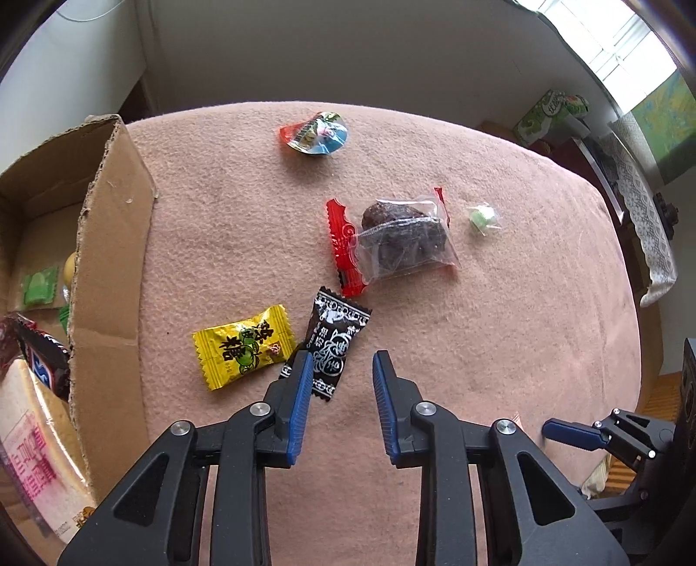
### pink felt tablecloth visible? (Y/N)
Y

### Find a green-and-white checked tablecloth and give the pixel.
no green-and-white checked tablecloth in this image

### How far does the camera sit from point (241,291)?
approx. 0.131 m

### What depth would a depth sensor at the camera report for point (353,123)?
approx. 0.178 m

